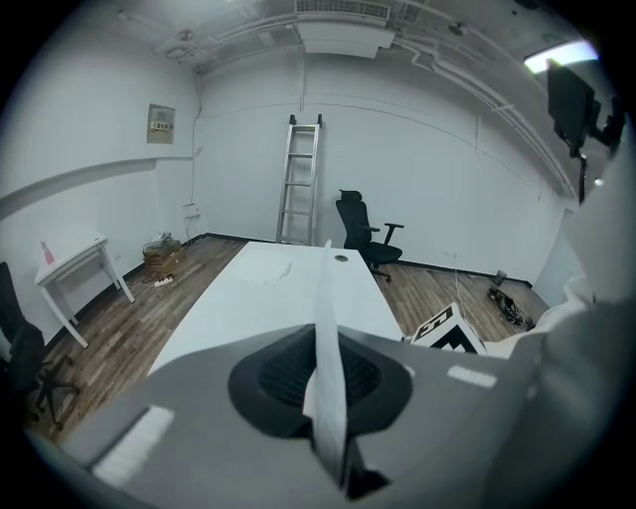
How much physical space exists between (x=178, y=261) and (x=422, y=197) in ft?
10.720

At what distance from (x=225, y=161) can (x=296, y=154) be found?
1.059 meters

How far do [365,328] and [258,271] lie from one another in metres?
0.389

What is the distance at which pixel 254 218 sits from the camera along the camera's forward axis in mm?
2017

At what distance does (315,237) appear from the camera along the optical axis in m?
2.047

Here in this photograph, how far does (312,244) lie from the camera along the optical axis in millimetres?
2098

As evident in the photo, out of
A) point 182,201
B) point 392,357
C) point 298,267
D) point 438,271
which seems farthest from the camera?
point 438,271

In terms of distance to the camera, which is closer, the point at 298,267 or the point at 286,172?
the point at 298,267

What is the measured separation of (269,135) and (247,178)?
2.020ft

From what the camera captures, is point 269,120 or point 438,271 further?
point 438,271

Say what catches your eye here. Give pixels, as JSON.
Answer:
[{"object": "thin white tissue sheet", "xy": [327, 308]}]

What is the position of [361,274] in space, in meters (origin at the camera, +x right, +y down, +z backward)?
(0.187, 0.088, -0.563)

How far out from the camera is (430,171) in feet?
4.748

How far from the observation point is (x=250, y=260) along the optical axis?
0.576 metres

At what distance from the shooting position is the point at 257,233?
2116 mm

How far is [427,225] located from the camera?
1.741m

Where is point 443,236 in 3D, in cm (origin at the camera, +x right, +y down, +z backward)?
(189.5, -23.5, -176.1)

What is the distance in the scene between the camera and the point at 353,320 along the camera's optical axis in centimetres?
37.0
